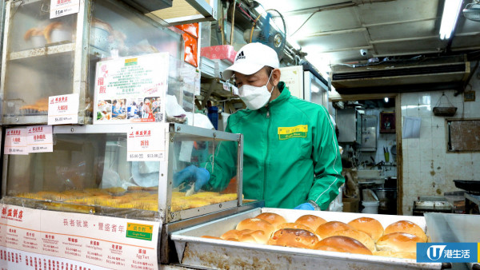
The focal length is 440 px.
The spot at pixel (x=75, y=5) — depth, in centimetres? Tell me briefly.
Depth: 126 cm.

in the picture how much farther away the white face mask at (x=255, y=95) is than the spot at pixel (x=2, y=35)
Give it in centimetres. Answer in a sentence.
That's about 33 cm.

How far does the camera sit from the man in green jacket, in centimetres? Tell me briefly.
Close to 180 cm.

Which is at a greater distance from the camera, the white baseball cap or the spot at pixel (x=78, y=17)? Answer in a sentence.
I think the white baseball cap.

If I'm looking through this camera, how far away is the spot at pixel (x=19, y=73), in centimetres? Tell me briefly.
Maybe 140 cm.

